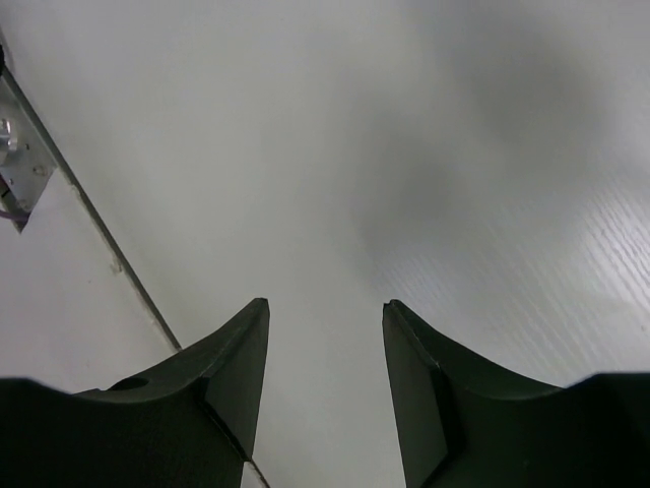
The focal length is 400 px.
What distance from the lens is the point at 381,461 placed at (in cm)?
30.8

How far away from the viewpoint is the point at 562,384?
0.765 ft

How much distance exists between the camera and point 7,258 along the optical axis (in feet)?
1.630

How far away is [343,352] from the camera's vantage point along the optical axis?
0.984 feet

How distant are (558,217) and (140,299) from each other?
0.366 metres

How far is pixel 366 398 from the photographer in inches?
11.83

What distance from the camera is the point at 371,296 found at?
0.912ft

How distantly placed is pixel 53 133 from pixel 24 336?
0.960 ft

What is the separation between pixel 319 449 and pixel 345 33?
1.036 feet

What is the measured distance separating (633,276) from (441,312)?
104 mm

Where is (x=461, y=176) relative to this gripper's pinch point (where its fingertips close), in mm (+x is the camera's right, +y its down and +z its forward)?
(78, -64, 83)

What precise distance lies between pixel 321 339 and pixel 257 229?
0.321 ft

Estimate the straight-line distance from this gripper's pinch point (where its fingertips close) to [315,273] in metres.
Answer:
0.146

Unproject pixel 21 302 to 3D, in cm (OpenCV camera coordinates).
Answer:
(-40.0, 6.9, 50.9)

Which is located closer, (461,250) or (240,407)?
(240,407)

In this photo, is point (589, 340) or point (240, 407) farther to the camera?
point (589, 340)

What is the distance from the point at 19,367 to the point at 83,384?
0.506ft

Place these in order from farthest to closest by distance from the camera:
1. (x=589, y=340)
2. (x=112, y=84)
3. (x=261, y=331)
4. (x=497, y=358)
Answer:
(x=112, y=84), (x=497, y=358), (x=589, y=340), (x=261, y=331)

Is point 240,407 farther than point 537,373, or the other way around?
point 537,373

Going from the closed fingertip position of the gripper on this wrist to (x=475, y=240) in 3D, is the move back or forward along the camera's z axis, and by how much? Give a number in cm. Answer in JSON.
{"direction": "forward", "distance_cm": 8.8}

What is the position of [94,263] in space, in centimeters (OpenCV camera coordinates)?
(-24.7, 1.6, 41.3)

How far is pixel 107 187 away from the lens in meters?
0.383

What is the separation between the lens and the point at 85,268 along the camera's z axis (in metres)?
0.422

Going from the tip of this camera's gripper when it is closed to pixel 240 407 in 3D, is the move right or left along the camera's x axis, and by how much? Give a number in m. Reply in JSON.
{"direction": "left", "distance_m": 0.020}

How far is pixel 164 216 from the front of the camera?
13.96 inches

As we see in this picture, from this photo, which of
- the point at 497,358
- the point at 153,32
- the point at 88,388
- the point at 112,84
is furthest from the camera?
the point at 88,388

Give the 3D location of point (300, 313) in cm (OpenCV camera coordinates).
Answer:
(-2.5, 5.0, 31.0)
